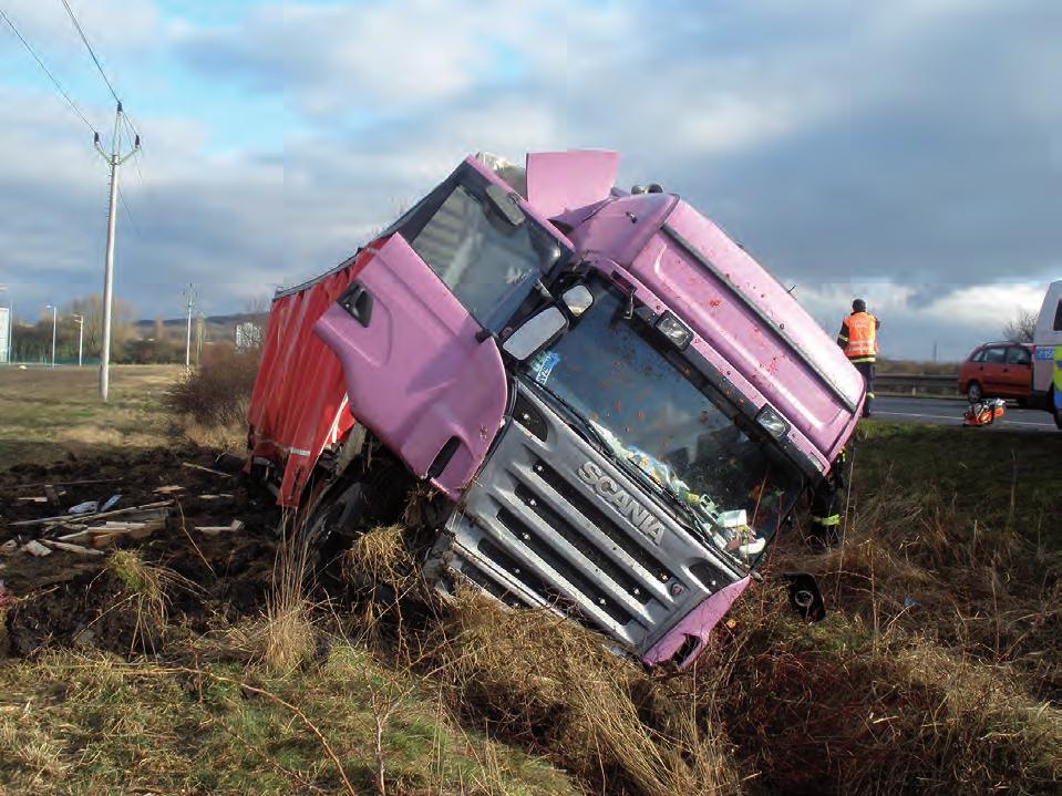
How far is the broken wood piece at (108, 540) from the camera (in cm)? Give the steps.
Edge pixels: (91, 540), (123, 536)
True span ~ 21.1 cm
Apparent span = sqrt((123 - 91)**2 + (540 - 536)**2) = 32 px
Focal length ~ 950 px
Depth = focal length * true span / apparent span = 950 * 21.1 / 32 = 626.4 cm
